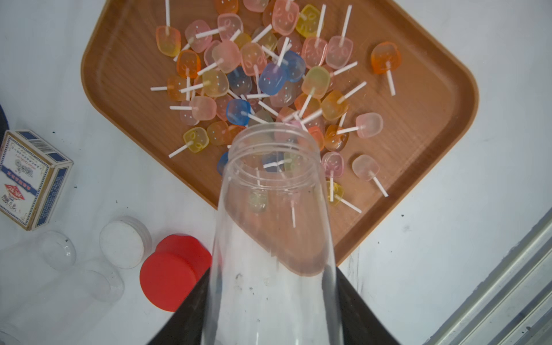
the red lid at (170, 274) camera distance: 0.197 m.
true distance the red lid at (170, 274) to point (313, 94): 0.216 m.
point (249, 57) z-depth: 0.167 m.
